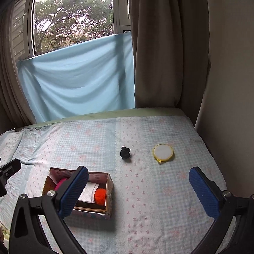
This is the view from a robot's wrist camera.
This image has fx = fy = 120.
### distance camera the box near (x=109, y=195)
41.0 cm, roughly.

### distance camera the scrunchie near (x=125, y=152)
61.5 cm, roughly.

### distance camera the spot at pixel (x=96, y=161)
62.8 cm, roughly.

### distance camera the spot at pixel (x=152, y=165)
57.6 cm, roughly.

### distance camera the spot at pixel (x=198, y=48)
61.5 cm, roughly.

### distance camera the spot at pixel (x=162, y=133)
73.8 cm, roughly.

